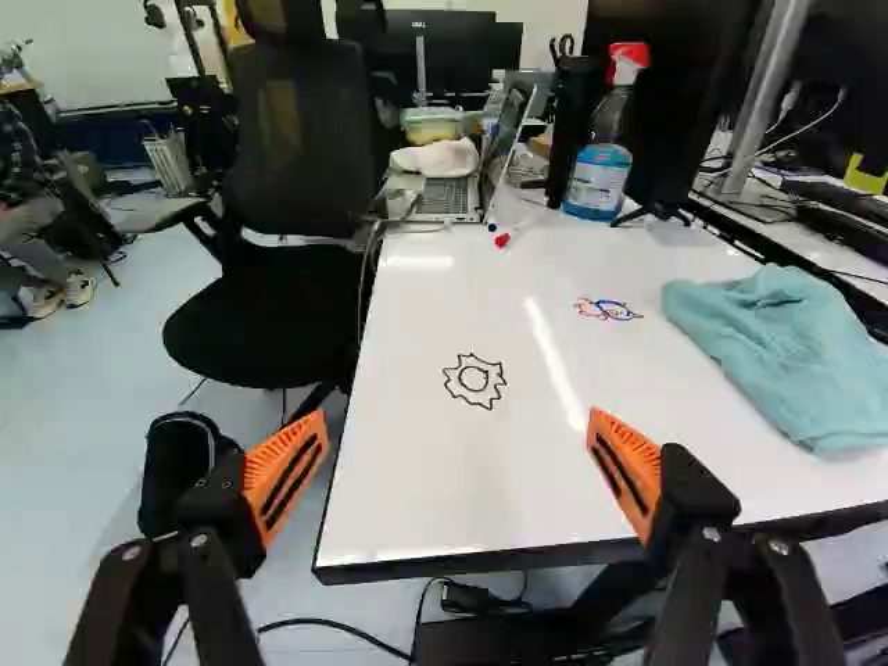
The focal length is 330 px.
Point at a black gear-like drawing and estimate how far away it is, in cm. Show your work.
Position in the image: (475, 379)
Edges: (443, 369), (501, 389)
Apparent span = sqrt((501 - 443)**2 + (389 - 369)**2) = 61 px
Actual span ~ 6.0 cm
Depth = focal length * actual span / apparent span = 330 * 6.0 / 61 = 32.5 cm
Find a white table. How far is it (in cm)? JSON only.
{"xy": [432, 515], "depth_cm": 22.0}
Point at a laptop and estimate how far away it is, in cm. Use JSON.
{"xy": [447, 199], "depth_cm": 70.6}
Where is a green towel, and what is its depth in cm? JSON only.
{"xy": [784, 354], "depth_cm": 32.0}
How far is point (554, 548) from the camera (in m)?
0.21
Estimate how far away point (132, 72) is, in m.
3.20
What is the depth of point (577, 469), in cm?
24.7
